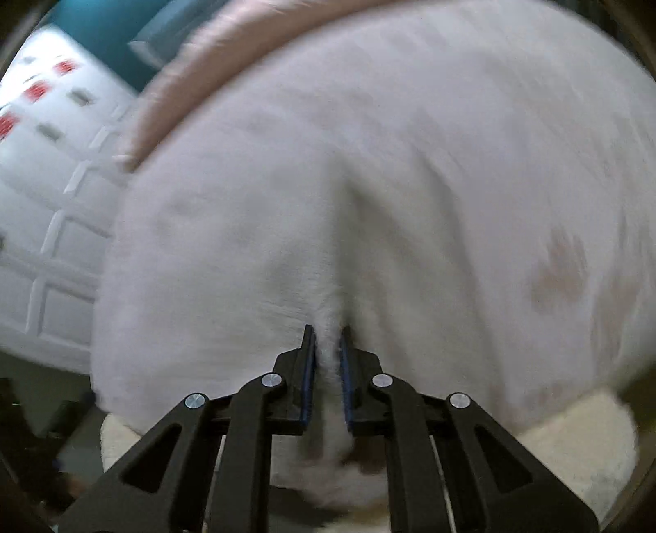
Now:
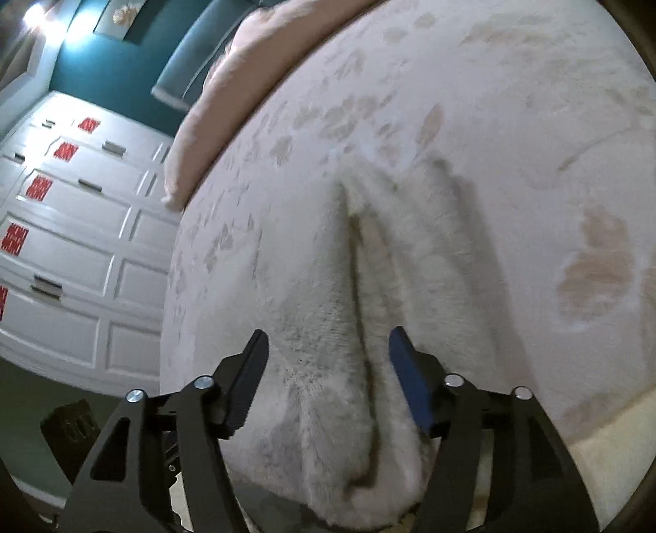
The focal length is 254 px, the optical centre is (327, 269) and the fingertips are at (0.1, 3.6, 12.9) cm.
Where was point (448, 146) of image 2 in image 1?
[440, 154]
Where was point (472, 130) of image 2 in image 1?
[463, 145]
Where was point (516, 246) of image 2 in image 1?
[494, 249]
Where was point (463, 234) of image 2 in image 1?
[447, 232]
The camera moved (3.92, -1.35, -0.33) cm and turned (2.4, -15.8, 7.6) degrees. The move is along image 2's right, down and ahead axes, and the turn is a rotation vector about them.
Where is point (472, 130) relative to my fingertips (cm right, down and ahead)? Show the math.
In image 1: (463, 145)
Lens distortion: noticeable, but triangulation still works here
Without the rotation = (463, 145) rotated by (-2.4, 15.8, -7.6) degrees = (544, 109)
Disparity in x = 544 − 472 = 72 px
Pixels from centre = 544 − 327 = 217 px
Depth = (focal length × move right − pixels from centre × move ahead) ÷ disparity = (254 × 3.92 − 217 × (-0.33)) ÷ 72 = (995.68 − (-71.61)) ÷ 72 = 1067.29 ÷ 72 = 14.8 cm
Right of the camera ≈ 10.9 cm
Down from the camera ≈ -10.5 cm
From the fingertips = (right, down, depth) − fingertips = (10.9, -10.5, 14.8) − (0.1, 3.6, 12.9) = (10.8, -14.1, 1.9) cm
Would closing now pinch that exact spot? no
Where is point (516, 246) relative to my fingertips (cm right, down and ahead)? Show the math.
In image 1: (494, 249)
Lens distortion: noticeable, but triangulation still works here
Without the rotation = (494, 249) rotated by (-2.4, 15.8, -7.6) degrees = (614, 223)
Disparity in x = 614 − 516 = 98 px
Pixels from centre = 614 − 327 = 287 px
Depth = (focal length × move right − pixels from centre × move ahead) ÷ disparity = (254 × 3.92 − 287 × (-0.33)) ÷ 98 = (995.68 − (-94.71)) ÷ 98 = 1090.39 ÷ 98 = 11.1 cm
Right of the camera ≈ 10.4 cm
Down from the camera ≈ -1.3 cm
From the fingertips = (right, down, depth) − fingertips = (10.4, -1.3, 11.1) − (0.1, 3.6, 12.9) = (10.3, -4.9, -1.8) cm
Would closing now pinch that exact spot? no
